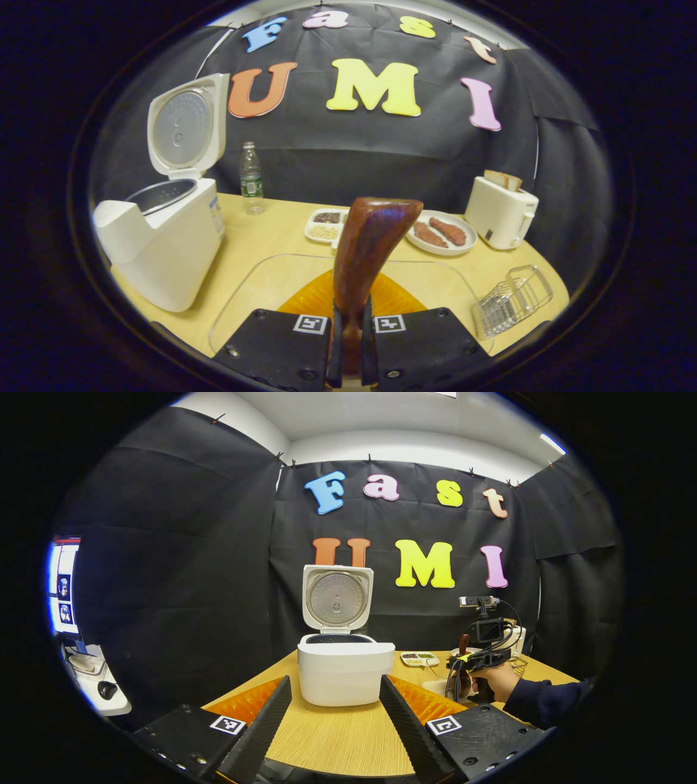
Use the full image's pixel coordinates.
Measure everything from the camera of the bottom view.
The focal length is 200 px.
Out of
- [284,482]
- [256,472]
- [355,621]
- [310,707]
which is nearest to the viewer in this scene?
[310,707]

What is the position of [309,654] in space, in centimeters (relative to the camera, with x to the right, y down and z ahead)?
(-8.0, 15.7, 36.4)

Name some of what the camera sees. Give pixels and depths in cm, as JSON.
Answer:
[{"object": "white rice cooker", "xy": [345, 670], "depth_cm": 36.8}, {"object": "wooden table", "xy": [332, 737], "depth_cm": 26.3}]

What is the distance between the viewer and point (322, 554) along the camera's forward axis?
3.478 feet

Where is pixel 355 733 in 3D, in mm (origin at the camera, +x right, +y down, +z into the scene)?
(16, 327, 276)

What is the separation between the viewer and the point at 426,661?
0.696 metres

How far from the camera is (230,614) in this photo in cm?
77.6

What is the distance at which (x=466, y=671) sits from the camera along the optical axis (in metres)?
0.298

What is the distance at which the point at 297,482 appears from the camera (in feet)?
3.546

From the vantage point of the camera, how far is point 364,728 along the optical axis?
0.292 m

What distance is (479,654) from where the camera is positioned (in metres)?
0.293

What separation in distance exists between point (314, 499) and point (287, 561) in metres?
0.486

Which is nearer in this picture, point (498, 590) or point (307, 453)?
point (498, 590)

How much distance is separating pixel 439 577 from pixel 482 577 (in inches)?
11.60

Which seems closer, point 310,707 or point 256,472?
point 310,707

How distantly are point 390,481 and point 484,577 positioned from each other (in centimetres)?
89.9

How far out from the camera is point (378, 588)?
1033 millimetres

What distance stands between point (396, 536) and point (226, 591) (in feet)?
3.151
